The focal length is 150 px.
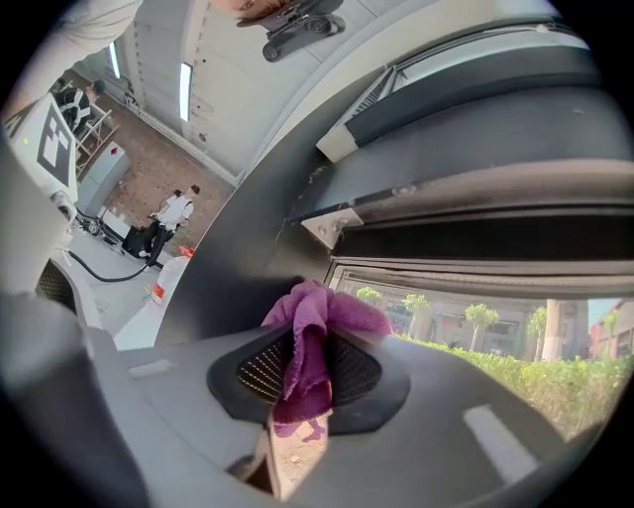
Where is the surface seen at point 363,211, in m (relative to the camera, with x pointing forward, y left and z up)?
(0.128, -0.044, 0.034)

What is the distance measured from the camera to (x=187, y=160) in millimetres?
2471

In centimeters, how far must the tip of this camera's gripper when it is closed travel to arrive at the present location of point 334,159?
14.5

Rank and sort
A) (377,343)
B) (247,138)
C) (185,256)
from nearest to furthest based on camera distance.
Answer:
1. (377,343)
2. (185,256)
3. (247,138)

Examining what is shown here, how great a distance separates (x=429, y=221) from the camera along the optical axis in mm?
90

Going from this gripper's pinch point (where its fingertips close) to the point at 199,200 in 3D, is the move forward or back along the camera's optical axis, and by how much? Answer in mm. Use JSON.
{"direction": "forward", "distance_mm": 2619}

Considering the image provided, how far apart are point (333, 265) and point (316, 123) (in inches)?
6.19

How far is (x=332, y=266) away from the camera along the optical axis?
0.15 m

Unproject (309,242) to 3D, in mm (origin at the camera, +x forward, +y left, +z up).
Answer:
(137, 4, 6)

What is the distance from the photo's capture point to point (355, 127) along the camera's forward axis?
0.342ft

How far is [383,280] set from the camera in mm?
131

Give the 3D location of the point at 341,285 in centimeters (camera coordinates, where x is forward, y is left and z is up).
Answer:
(15.6, -2.9, -3.8)

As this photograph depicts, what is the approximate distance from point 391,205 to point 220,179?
400.0 cm

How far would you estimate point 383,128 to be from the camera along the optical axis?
91 mm

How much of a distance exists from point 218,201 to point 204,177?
0.69m

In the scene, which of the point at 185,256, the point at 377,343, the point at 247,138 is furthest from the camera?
the point at 247,138

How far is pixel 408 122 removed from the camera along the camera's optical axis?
7.7cm

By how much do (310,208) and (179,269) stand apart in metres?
0.97

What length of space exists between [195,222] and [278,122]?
255.9 cm

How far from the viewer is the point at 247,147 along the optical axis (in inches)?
97.02

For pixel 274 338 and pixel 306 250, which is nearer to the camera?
pixel 274 338

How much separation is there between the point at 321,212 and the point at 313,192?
0.03 meters

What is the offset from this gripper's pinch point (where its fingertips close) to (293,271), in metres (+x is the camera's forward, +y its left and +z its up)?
(0.021, 0.010, 0.034)

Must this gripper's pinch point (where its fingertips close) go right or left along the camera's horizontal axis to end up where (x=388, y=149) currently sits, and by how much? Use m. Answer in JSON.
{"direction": "right", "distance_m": 0.055}

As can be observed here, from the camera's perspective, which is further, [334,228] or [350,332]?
[334,228]

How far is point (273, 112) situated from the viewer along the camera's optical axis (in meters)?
1.70

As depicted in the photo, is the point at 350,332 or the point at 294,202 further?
the point at 294,202
